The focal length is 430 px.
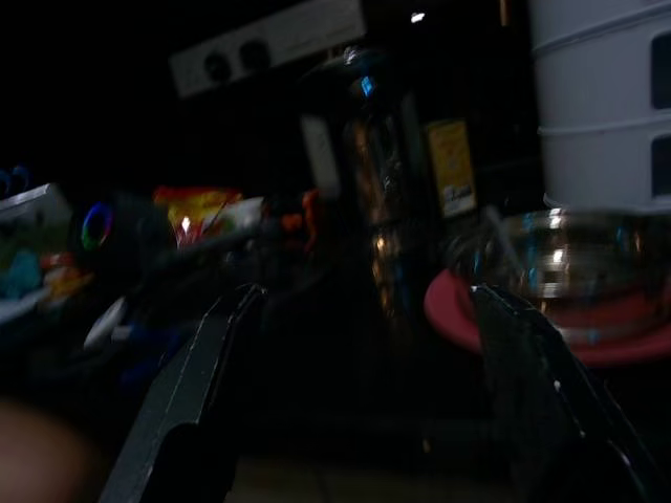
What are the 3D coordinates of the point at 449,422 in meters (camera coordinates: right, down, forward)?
(0.064, 0.103, 0.249)

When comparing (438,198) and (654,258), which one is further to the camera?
(438,198)

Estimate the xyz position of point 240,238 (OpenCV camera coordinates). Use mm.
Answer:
(-140, -12, 606)

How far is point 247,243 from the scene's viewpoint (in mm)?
610

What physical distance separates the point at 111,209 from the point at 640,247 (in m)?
0.67

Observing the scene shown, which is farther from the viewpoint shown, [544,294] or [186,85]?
[186,85]

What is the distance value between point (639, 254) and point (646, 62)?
24.6 centimetres

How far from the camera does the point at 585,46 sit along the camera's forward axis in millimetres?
458

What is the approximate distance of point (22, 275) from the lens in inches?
30.38

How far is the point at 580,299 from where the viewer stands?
0.855 feet

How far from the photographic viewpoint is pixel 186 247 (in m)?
0.61

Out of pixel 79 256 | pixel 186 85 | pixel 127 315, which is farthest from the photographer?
pixel 186 85

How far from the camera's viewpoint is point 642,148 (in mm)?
451

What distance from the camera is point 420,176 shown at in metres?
0.57

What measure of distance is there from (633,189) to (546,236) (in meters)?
0.18

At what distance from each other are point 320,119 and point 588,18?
0.31 metres

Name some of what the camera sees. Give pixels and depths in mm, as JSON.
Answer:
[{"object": "bowl", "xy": [587, 262], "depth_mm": 330}]

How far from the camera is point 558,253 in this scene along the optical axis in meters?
0.35
